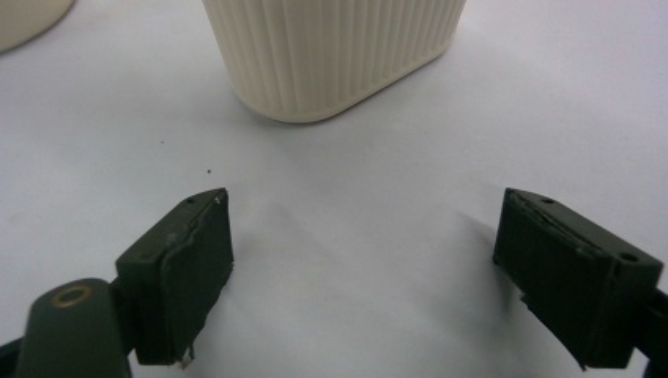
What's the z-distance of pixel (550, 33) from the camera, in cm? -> I'd estimate 14.7 centimetres.
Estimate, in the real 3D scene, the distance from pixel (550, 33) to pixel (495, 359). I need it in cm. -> Estimated: 13.6 centimetres.
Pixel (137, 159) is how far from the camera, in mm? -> Looks like 119 millimetres.
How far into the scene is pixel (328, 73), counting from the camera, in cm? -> 10.6 centimetres or so.
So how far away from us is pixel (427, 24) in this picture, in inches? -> About 4.7 inches from the camera.
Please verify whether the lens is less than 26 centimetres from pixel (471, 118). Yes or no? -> yes
